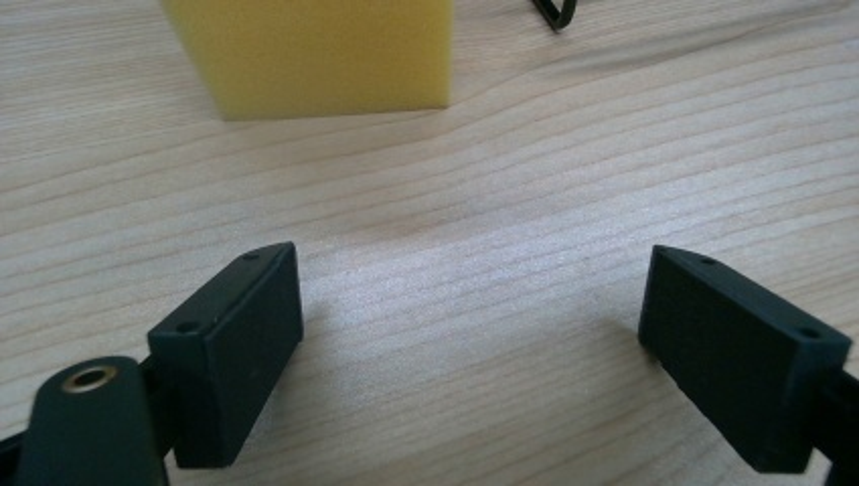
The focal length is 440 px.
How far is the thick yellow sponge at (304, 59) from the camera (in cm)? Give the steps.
Physical size ≈ 6.6 cm
Opposite edges: (193, 59), (448, 59)
Size in pixels = 448 − 193 = 255 px
Distance from the camera = focal length × physical size / size in pixels = 440 × 6.6 / 255 = 11.4 cm
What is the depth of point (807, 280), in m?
0.110
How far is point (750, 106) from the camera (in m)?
0.138
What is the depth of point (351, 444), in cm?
9.1
